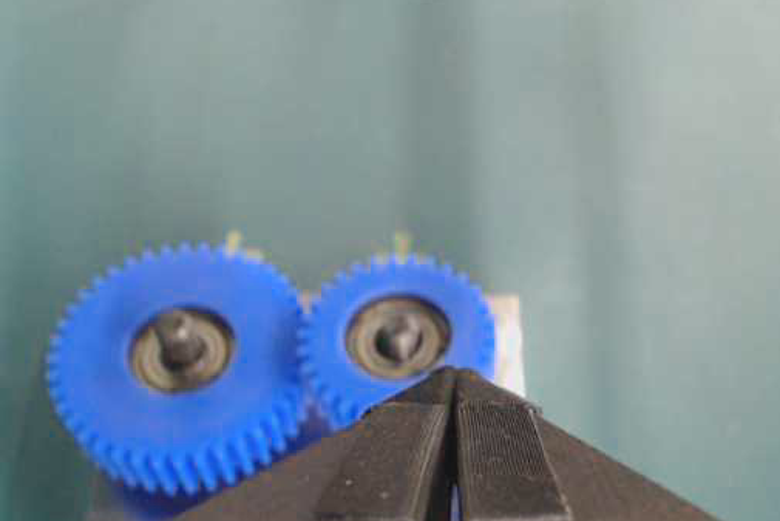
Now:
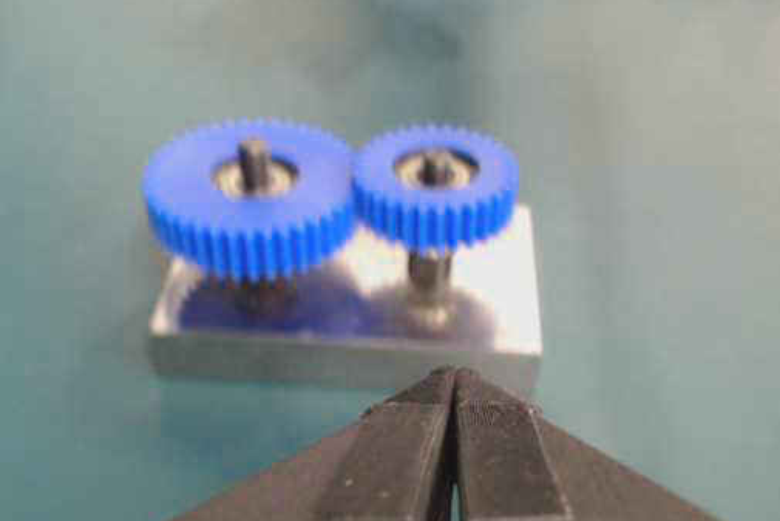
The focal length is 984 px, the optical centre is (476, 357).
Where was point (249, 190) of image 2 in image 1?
[176, 372]
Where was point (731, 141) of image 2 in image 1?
[760, 129]
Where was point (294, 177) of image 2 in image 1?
[229, 339]
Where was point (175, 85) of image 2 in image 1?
[97, 87]
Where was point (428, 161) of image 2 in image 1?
[387, 334]
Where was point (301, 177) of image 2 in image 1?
[238, 340]
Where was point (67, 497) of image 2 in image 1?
out of view
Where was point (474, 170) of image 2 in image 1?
[445, 329]
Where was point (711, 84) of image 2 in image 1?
[739, 32]
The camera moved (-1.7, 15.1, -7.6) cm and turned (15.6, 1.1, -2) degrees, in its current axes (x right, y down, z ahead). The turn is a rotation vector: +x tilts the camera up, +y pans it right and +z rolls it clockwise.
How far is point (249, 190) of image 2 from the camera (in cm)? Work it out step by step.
Match in image 1: (176, 372)
Lens distortion: small
With the camera's turn undone = (176, 372) rotated by (-15.6, -1.1, 2) degrees = (137, 637)
Disparity in y = 637 - 190 = 447 px
Pixels from centre = 637 - 357 = 280 px
Depth = (focal length * move down - pixels from centre * move ahead) / disparity = (984 * 15.1 - 280 * (-7.6)) / 447 = (14858.4 - (-2128)) / 447 = 16986.4 / 447 = 38.0 cm
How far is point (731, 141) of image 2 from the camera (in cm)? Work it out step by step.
Match in image 1: (760, 129)
Lens distortion: small
With the camera's turn undone = (760, 129) rotated by (-15.6, -1.1, 2) degrees = (736, 411)
Disparity in y = 411 - 141 = 270 px
Pixels from centre = 411 - 357 = 54 px
Depth = (focal length * move down - pixels from centre * move ahead) / disparity = (984 * 15.1 - 54 * (-7.6)) / 270 = (14858.4 - (-410.4)) / 270 = 15268.8 / 270 = 56.6 cm
